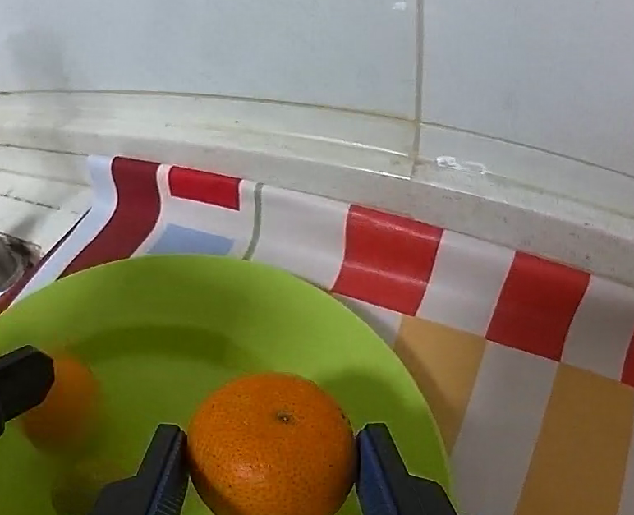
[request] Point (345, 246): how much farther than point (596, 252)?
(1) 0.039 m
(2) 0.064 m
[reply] 1
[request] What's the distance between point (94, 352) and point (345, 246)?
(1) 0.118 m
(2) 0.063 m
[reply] 1
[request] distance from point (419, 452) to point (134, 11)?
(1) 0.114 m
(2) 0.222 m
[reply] 2
